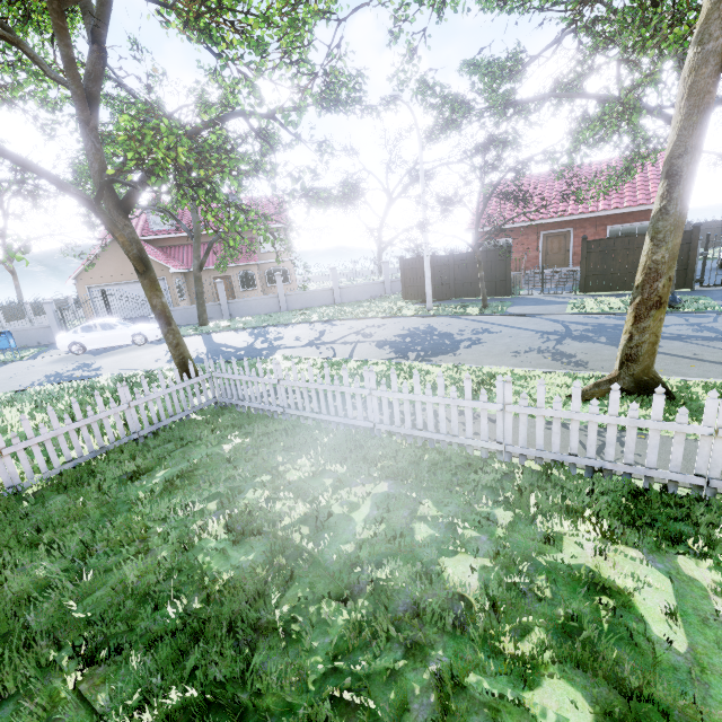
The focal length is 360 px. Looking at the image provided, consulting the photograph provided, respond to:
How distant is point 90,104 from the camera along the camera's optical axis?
816cm

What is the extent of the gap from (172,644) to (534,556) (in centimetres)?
304

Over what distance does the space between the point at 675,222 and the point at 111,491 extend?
9.09 m

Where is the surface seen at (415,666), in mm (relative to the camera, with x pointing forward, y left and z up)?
(2502, -379, -2115)

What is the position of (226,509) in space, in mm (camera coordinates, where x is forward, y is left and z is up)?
(4398, 1643, -1807)

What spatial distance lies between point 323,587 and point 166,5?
1084cm

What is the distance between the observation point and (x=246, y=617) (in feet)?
9.37

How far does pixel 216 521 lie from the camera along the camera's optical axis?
13.5 feet

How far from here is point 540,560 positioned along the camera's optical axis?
3.19 m

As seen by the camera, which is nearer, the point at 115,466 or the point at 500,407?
the point at 500,407

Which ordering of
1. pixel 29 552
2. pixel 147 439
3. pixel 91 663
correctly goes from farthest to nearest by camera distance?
pixel 147 439 > pixel 29 552 > pixel 91 663

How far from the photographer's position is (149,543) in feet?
12.6

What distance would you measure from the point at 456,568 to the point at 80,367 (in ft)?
54.7

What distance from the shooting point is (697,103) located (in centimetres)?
515

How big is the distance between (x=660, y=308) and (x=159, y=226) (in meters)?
34.3

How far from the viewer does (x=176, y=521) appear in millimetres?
4277

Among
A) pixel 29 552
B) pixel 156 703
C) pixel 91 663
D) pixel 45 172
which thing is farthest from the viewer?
pixel 45 172

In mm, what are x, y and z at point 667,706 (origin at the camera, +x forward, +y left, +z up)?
(2143, -1818, -2052)

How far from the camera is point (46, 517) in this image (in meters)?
4.38

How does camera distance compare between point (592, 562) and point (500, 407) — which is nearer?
point (592, 562)

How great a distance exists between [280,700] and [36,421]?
9283mm

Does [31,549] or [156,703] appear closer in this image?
[156,703]

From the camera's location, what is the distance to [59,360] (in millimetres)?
16547
